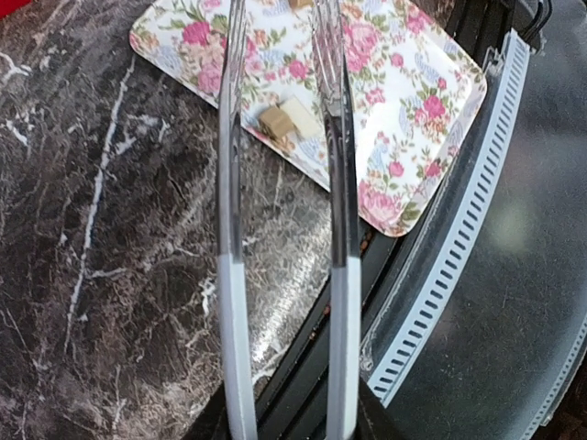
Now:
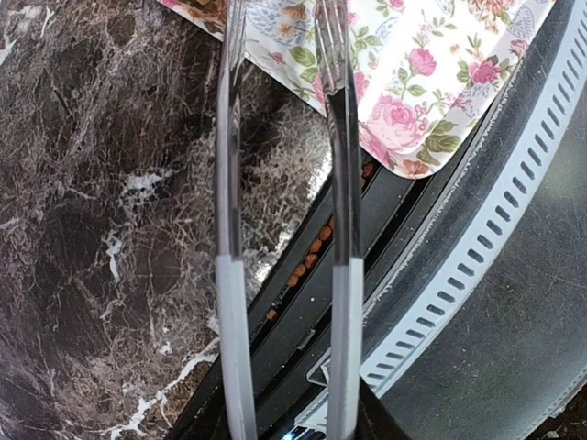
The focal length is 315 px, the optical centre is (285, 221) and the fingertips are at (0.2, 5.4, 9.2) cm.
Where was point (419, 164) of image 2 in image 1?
[398, 228]
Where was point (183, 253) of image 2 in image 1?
[258, 292]
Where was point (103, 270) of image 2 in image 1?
[196, 307]
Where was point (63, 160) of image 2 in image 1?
[175, 228]
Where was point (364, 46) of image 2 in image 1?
[364, 163]
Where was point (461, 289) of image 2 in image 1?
[435, 308]
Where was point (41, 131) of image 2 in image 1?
[157, 206]
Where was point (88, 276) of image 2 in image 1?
[182, 312]
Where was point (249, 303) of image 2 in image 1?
[296, 329]
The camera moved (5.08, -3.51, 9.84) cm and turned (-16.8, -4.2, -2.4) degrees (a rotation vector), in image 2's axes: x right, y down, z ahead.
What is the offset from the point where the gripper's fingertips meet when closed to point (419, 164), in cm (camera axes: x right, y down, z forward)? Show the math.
Match in image 1: (398, 228)
Lens distortion: too large to triangulate
Depth by eye: about 14.1 cm
Right of the camera: about 6.5 cm
Down from the camera: about -2.7 cm
Offset = (right, down, depth) - fingertips = (6.5, -2.7, 14.1) - (0.2, 5.4, 9.2) = (6.3, -8.1, 4.9) cm
Is that point where the fingertips would close? no
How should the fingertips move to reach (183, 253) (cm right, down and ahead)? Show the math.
Match in image 1: (258, 292)
Lens distortion: small
With the camera's turn undone = (258, 292) rotated by (16.8, 4.2, 2.4) degrees = (281, 198)
Parallax in x = 281 - 183 = 98 px
Pixels from centre = 281 - 285 = -4 px
Depth = (focal length * move right - pixels from centre * move ahead) / parallax = (315 * 5.08 - (-4) * 9.84) / 98 = (1600.2 - (-39.36)) / 98 = 1639.56 / 98 = 16.7 cm
Right of the camera: about -5.6 cm
Down from the camera: about 1.8 cm
Offset = (right, down, depth) - fingertips = (-5.6, 1.8, 16.7) - (0.2, 5.4, 9.2) = (-5.8, -3.6, 7.5) cm
Is that point where the fingertips would close? no
